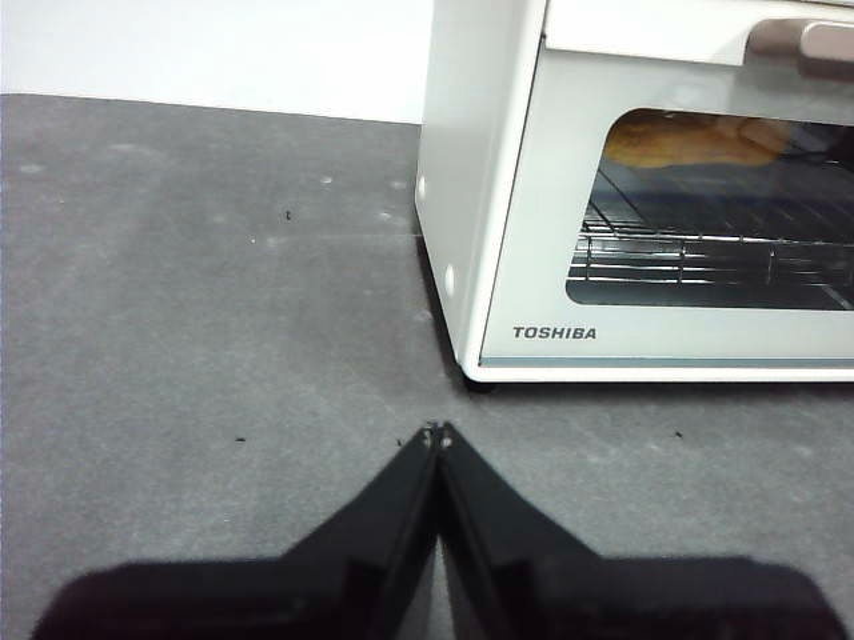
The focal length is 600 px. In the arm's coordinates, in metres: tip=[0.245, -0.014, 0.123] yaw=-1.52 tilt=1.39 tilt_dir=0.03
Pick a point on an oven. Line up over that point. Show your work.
Oven: pixel (555, 170)
Spot straight below the gripper: below the picture
Offset right in the picture ~ 0.042 m
Offset up in the picture ~ 0.139 m
Picture right, in the arm's axes = (cos(yaw), sin(yaw)) = (cos(-1.52), sin(-1.52)) = (0.051, -0.999)
Picture up, in the arm's axes = (-sin(yaw), cos(yaw)) = (0.999, 0.051)
Move = offset right * picture right + offset up * picture up = 0.042 * (0.051, -0.999) + 0.139 * (0.999, 0.051) = (0.141, -0.035) m
Goal = tip + move = (0.245, -0.014) + (0.141, -0.035) = (0.386, -0.049) m
Length of the move = sqrt(0.141**2 + (-0.035)**2) = 0.145 m
Lined up already (within 0.02 m)? 0.145 >= 0.02, so no
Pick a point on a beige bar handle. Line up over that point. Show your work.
Beige bar handle: pixel (819, 46)
Spot straight below the gripper: below the picture
Offset right in the picture ~ 0.115 m
Offset up in the picture ~ 0.124 m
Picture right, in the arm's axes = (cos(yaw), sin(yaw)) = (cos(-1.52), sin(-1.52)) = (0.051, -0.999)
Picture up, in the arm's axes = (-sin(yaw), cos(yaw)) = (0.999, 0.051)
Move = offset right * picture right + offset up * picture up = 0.115 * (0.051, -0.999) + 0.124 * (0.999, 0.051) = (0.130, -0.109) m
Goal = tip + move = (0.245, -0.014) + (0.130, -0.109) = (0.375, -0.123) m
Length of the move = sqrt(0.130**2 + (-0.109)**2) = 0.170 m
Lined up already (within 0.02 m)? 0.170 >= 0.02, so no
